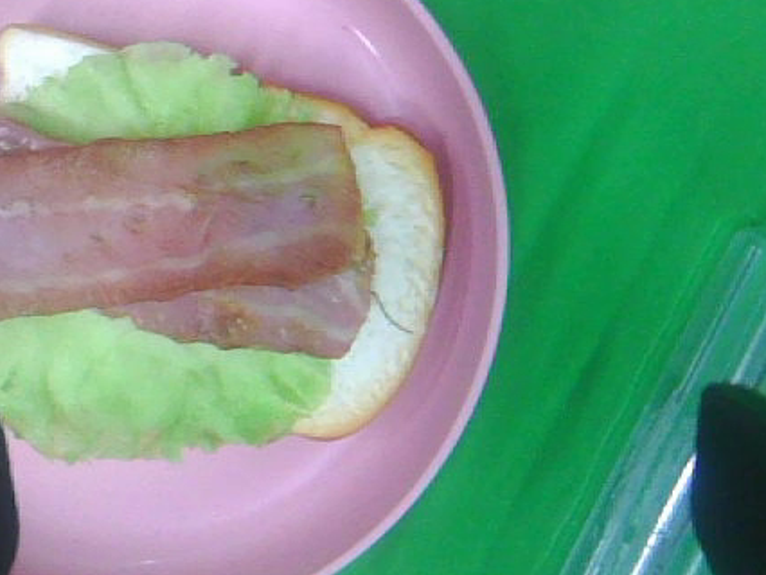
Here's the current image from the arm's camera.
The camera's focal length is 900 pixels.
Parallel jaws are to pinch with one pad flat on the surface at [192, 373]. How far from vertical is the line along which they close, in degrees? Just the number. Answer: 2
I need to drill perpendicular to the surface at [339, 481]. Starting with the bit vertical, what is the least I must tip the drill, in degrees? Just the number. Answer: 52
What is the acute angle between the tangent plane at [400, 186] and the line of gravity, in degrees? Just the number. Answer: 87
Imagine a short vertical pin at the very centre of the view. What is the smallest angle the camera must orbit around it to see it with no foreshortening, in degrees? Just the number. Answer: 73
